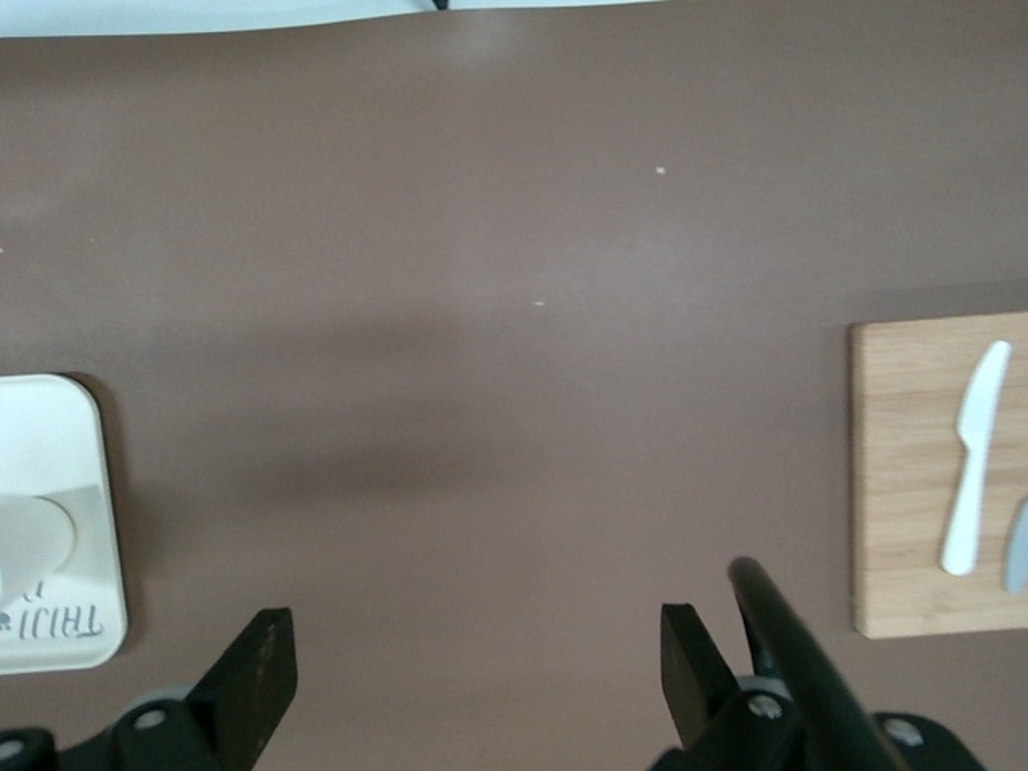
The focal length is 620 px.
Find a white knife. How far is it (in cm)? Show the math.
Pixel: (970, 458)
Edges: (953, 573), (990, 345)
Size in the image = √((990 - 953)² + (573 - 345)²) = 231 px
True size ≈ 16.9 cm
Distance from the camera = focal length × true size / size in the image = 620 × 16.9 / 231 = 45.4 cm
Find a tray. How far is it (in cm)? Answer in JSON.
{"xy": [73, 434], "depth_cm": 44.5}
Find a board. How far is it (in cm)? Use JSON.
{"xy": [916, 482], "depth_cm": 44.9}
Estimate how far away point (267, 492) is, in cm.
45.7
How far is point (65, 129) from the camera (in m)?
0.426
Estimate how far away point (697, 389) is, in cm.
45.3
